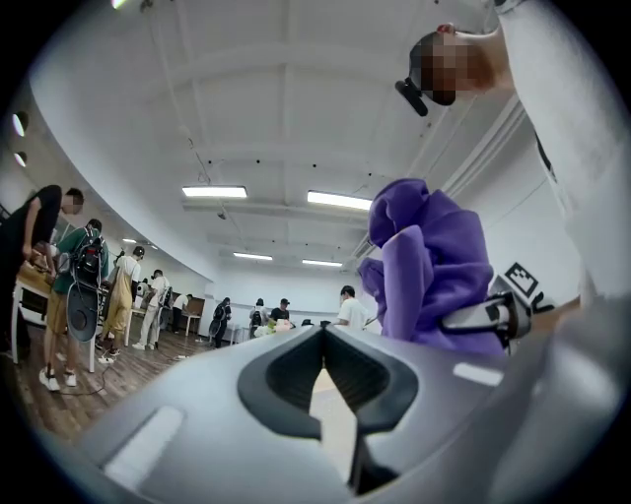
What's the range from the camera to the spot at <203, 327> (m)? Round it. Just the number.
4.0

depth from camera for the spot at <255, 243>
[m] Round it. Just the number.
4.6

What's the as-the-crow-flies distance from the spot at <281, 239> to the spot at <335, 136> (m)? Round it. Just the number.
3.1

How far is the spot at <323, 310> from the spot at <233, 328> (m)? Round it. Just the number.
3.0

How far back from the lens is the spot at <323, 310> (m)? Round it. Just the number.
4.8

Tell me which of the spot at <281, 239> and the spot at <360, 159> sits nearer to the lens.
spot at <360, 159>

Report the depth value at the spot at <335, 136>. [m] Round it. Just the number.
1.9

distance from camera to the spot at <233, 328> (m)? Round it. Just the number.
4.0

